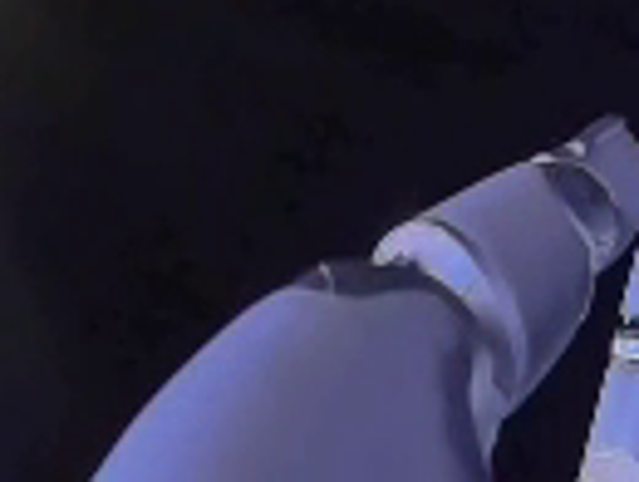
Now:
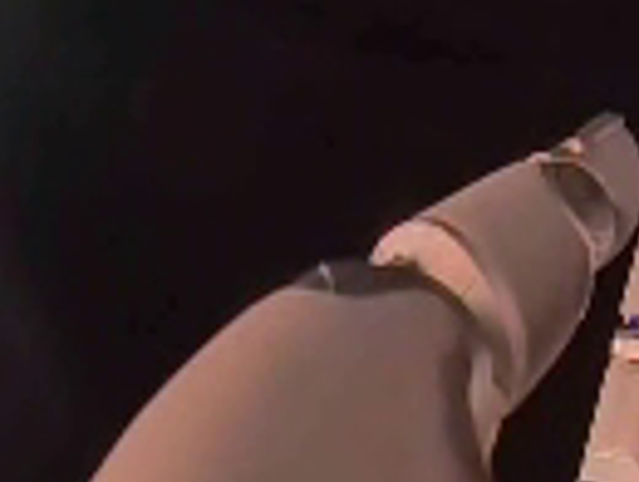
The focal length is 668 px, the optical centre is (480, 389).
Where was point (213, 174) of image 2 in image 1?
[214, 173]
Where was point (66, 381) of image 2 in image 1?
[67, 380]
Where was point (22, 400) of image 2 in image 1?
[23, 400]
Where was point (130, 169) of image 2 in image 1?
[130, 168]
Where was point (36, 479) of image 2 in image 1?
[38, 478]
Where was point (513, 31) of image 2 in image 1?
[514, 28]
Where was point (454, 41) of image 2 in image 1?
[455, 38]
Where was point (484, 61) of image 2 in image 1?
[484, 58]
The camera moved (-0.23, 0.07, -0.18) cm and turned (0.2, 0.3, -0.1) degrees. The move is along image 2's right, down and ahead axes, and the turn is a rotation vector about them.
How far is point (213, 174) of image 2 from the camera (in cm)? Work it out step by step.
Match in image 1: (214, 173)
Lens distortion: too large to triangulate
Depth ≈ 78.5 cm
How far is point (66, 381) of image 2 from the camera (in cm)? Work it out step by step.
Match in image 1: (67, 380)
Lens distortion: too large to triangulate
Depth ≈ 77.0 cm
